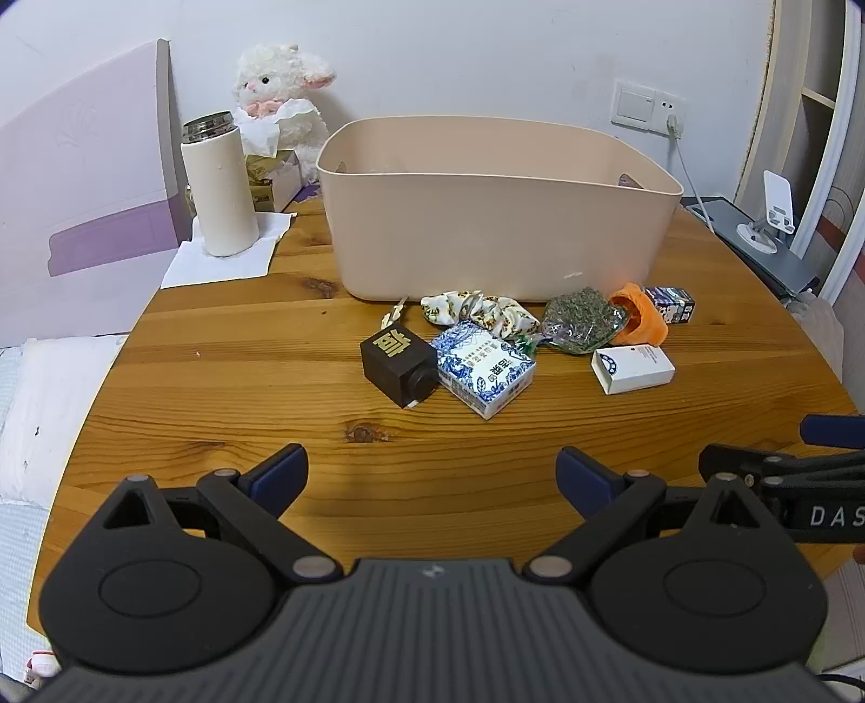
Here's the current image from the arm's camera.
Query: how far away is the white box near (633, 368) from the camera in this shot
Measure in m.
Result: about 0.265 m
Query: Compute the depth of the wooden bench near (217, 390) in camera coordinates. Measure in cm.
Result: about 26.2 cm
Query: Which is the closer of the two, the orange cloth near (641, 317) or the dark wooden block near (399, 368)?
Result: the dark wooden block
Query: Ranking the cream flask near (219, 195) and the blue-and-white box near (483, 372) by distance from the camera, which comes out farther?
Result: the cream flask
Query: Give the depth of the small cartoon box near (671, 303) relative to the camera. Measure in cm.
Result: about 31.1 cm
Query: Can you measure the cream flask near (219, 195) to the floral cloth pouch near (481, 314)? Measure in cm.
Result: about 29.0 cm
